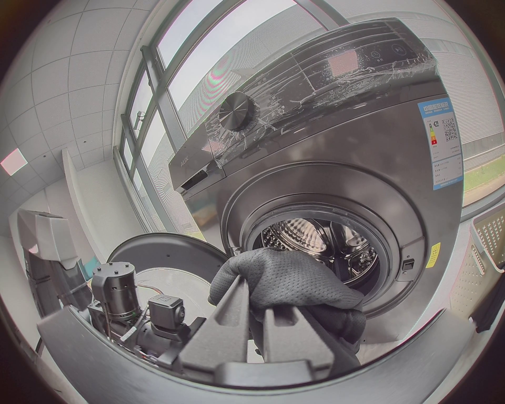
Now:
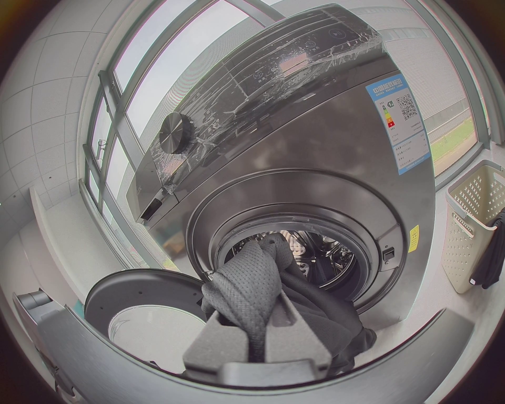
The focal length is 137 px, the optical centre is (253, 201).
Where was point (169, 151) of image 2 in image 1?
[229, 127]
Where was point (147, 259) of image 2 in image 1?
[168, 227]
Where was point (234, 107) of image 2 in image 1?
[301, 97]
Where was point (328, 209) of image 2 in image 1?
[366, 207]
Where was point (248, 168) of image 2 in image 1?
[300, 156]
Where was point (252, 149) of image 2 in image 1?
[309, 139]
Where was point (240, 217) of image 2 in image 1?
[282, 200]
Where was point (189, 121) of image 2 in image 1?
[253, 103]
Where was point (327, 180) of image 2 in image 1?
[370, 180]
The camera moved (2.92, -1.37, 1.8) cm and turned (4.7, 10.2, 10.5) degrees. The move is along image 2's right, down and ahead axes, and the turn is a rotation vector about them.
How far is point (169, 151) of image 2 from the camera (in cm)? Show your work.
In image 1: (229, 127)
Lens distortion: too large to triangulate
Estimated depth ≈ 16.5 cm
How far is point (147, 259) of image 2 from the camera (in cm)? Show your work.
In image 1: (168, 227)
Lens distortion: too large to triangulate
Estimated depth ≈ 182.2 cm
